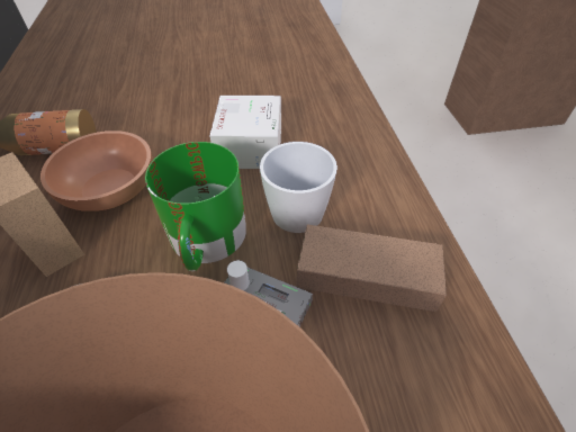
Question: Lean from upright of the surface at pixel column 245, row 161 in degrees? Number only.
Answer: 0

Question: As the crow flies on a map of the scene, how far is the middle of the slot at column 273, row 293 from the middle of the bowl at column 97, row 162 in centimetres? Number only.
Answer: 25

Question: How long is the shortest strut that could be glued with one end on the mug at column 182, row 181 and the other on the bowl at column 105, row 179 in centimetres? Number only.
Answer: 4

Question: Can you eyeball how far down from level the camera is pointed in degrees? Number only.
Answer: 49

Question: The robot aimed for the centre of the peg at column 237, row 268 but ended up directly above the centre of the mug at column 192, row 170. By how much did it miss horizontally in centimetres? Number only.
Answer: 8

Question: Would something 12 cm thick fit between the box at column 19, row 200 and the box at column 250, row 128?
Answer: Yes.

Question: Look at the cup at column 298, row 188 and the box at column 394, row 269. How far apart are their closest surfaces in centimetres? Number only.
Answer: 1

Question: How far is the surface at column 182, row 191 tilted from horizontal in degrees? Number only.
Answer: 89

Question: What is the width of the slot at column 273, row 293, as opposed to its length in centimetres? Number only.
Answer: 1

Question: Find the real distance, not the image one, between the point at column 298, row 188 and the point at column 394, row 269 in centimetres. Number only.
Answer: 15

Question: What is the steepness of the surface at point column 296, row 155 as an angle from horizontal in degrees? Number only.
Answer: 85

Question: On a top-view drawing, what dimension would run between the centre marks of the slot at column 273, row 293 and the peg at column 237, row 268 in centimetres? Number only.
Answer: 3

